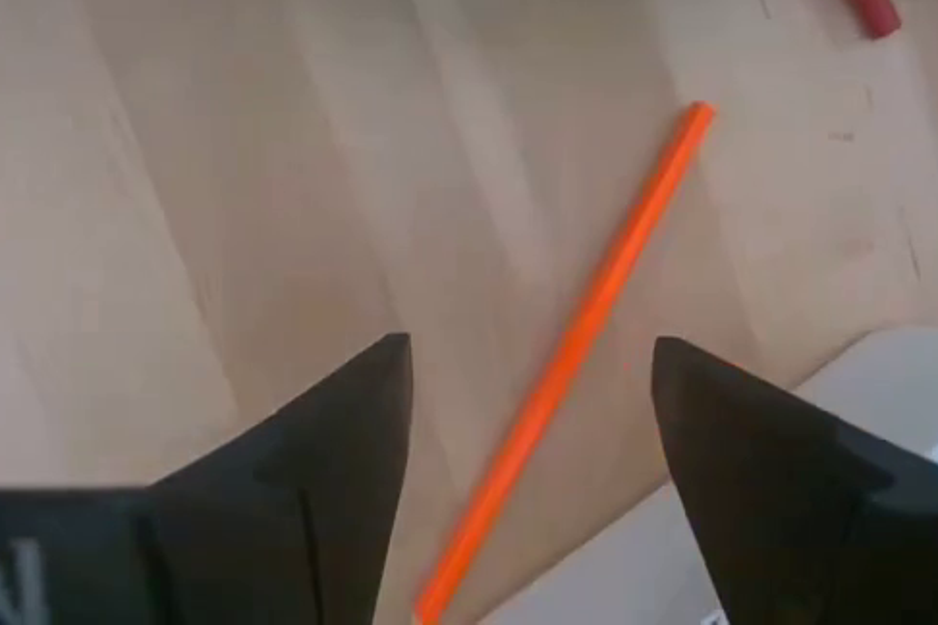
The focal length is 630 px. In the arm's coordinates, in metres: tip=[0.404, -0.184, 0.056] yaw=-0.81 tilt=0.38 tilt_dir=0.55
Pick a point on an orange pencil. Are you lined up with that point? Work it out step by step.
Orange pencil: pixel (587, 325)
Where the gripper would land: (489, 346)
Gap right in the picture ≈ 0.027 m
Gap up in the picture ≈ 0.006 m
Picture right, in the arm's axes = (cos(yaw), sin(yaw)) = (cos(-0.81), sin(-0.81)) = (0.689, -0.724)
Picture up, in the arm's axes = (-sin(yaw), cos(yaw)) = (0.724, 0.689)
Move = gap right * picture right + gap up * picture up = 0.027 * (0.689, -0.724) + 0.006 * (0.724, 0.689) = (0.023, -0.015) m
Target = tip + move = (0.404, -0.184) + (0.023, -0.015) = (0.427, -0.199) m
Distance to move = sqrt(0.023^2 + (-0.015)^2) = 0.027 m
Lined up (within 0.02 m)? 0.027 >= 0.02, so no
